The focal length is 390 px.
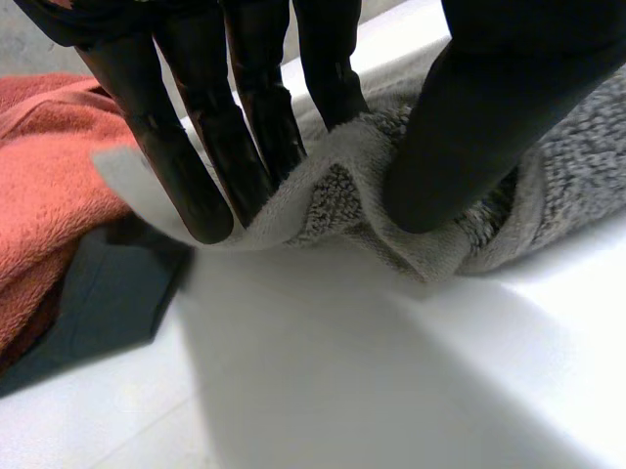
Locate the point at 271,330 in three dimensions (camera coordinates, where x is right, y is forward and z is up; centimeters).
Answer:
(-1.5, 13.3, -3.2)

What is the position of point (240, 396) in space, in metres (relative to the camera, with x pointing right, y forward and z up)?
(-0.023, 0.120, -0.050)

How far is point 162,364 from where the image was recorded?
0.140 meters

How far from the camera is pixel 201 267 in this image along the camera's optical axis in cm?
17.4

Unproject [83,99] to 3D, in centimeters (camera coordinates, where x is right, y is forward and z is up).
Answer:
(-15.1, 25.0, 9.1)

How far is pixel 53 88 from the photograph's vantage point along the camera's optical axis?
0.256m

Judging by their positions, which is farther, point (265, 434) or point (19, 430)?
point (19, 430)

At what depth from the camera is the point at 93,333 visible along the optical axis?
6.39 inches

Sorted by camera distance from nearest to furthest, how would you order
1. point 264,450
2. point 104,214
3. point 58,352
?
point 264,450, point 58,352, point 104,214

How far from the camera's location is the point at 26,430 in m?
0.139

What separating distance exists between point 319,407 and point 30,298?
0.145m

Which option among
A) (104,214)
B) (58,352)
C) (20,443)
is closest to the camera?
(20,443)

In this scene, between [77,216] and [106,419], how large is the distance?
0.341 feet

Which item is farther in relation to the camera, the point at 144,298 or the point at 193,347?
the point at 144,298

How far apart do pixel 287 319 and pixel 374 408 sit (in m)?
0.044

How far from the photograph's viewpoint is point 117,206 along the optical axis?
0.206 metres

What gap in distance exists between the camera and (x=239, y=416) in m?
0.115

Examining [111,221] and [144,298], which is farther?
[111,221]

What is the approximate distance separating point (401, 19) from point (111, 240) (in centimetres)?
58.3

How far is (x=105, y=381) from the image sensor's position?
14.4cm

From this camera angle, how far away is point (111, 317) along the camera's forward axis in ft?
0.539

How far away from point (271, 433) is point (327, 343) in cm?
3.0
